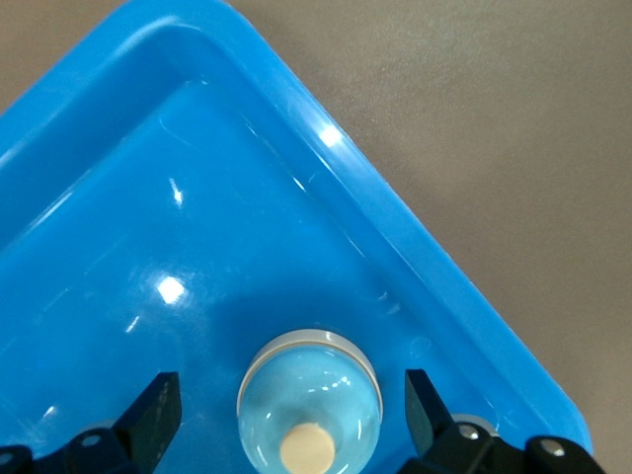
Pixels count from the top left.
1. Which has more distance from the camera: the spot at pixel 287,258 or the blue bell located at 310,401?
the spot at pixel 287,258
2. Which of the two, the spot at pixel 156,448 or the spot at pixel 605,328, is further from the camera?
the spot at pixel 605,328
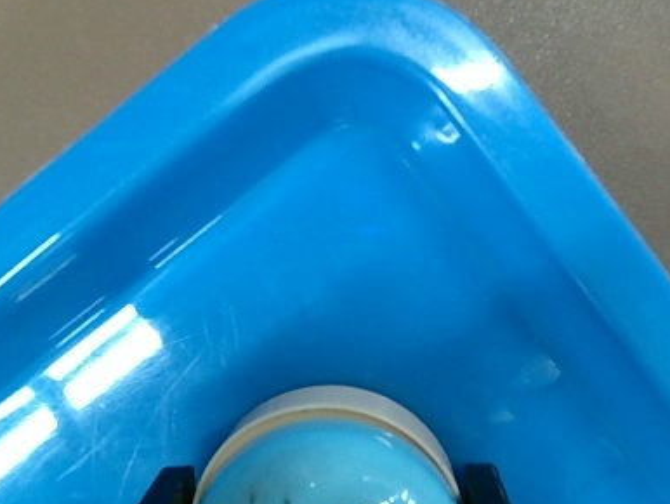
3. Which has more distance from the camera: the spot at pixel 462,414 or the spot at pixel 386,19?
the spot at pixel 462,414
4. Which of the two, the spot at pixel 493,386 or the spot at pixel 316,431, is further from the camera?
the spot at pixel 493,386
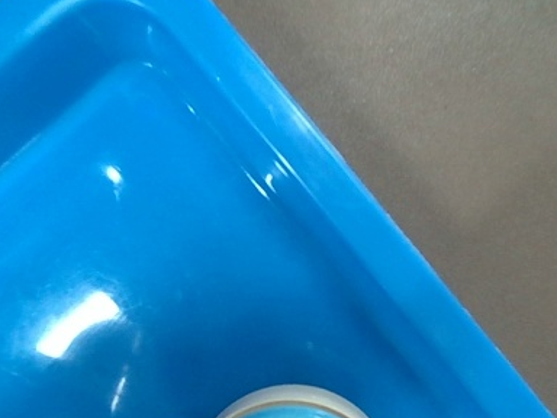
5. Which has more distance from the camera: the spot at pixel 493,389 or the spot at pixel 141,383?
the spot at pixel 141,383
6. Which of the two, the spot at pixel 414,291 or the spot at pixel 356,282, is further from the camera?
the spot at pixel 356,282
